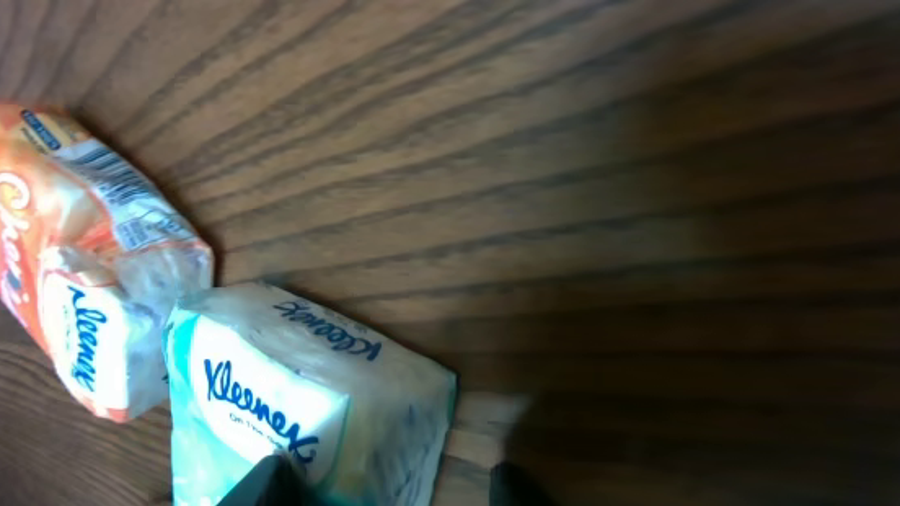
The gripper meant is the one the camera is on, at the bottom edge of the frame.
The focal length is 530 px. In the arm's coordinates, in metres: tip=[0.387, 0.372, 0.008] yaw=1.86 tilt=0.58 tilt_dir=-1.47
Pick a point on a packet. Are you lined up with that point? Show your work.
Packet: pixel (88, 255)
Spot straight below the gripper: (403, 486)
Gap right in the picture ≈ -0.074 m
Gap up in the picture ≈ 0.035 m
Picture right, in the arm's axes = (cos(yaw), sin(yaw)) = (cos(1.86), sin(1.86)) = (-0.285, 0.958)
Picture up, in the arm's axes = (-sin(yaw), cos(yaw)) = (-0.958, -0.285)
Move = gap right × picture right + gap up × picture up = -0.074 × (-0.285, 0.958) + 0.035 × (-0.958, -0.285) = (-0.012, -0.081) m
New position = tip + move = (0.387, 0.372) + (-0.012, -0.081) = (0.375, 0.291) m
Length of the move = √((-0.012)² + (-0.081)²) = 0.082 m
Lined up (within 0.02 m)? 0.082 ≥ 0.02, so no
